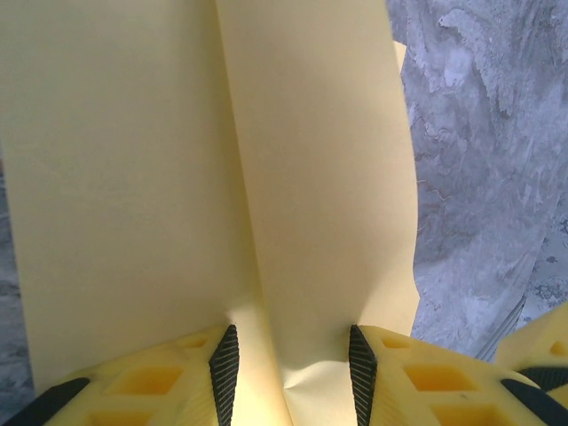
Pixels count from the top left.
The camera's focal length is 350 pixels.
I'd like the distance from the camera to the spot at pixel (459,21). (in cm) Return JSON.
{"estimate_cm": 13}
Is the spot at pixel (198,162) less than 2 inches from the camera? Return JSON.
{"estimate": false}
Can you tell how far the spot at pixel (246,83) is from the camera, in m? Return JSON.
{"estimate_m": 0.07}
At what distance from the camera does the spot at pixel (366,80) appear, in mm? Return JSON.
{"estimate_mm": 95}
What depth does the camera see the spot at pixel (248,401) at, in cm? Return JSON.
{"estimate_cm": 11}
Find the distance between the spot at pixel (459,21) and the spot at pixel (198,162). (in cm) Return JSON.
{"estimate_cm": 12}
